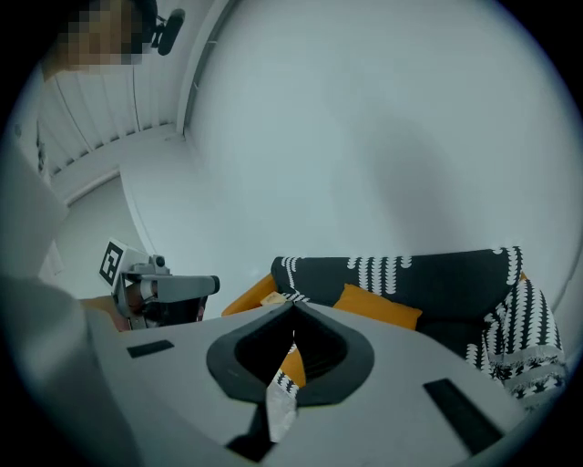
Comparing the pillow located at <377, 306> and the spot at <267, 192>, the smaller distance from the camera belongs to the pillow located at <377, 306>.
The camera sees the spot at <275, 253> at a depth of 113.0 centimeters.
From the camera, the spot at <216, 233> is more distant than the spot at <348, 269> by 73.6 centimeters.
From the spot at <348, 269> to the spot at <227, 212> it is 129.4 centimeters.
